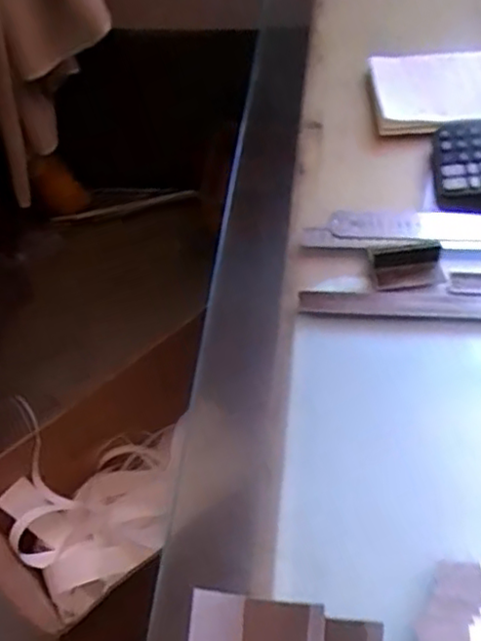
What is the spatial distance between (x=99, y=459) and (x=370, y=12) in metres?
0.798

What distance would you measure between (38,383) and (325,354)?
94.7 cm

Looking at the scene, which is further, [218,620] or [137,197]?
[137,197]

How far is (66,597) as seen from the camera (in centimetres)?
96.9

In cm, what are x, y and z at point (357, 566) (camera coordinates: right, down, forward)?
(9.1, 19.2, 51.1)

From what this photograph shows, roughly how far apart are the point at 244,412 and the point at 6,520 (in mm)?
376

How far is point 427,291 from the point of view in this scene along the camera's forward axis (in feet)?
2.178

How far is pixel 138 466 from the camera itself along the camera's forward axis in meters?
1.142

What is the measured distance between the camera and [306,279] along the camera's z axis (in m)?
0.677

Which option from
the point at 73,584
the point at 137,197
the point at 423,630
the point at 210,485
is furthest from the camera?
the point at 137,197

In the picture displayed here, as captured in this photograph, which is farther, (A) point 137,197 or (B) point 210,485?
(A) point 137,197

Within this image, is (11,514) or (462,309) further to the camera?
(11,514)

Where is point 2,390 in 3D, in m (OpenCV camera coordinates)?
(-0.481, 0.144, 1.410)

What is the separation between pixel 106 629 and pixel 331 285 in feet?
1.605

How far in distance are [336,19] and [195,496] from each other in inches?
29.96

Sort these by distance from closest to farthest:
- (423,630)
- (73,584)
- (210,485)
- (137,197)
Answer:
(423,630)
(73,584)
(210,485)
(137,197)

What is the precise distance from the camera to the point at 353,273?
683 mm

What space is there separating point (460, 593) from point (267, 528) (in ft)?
0.503

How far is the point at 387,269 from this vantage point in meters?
0.681

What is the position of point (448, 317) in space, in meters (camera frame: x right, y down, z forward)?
(0.205, -0.003, 0.645)

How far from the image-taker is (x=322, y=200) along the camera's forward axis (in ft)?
2.540

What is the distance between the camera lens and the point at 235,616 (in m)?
0.488

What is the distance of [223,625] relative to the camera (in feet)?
1.581
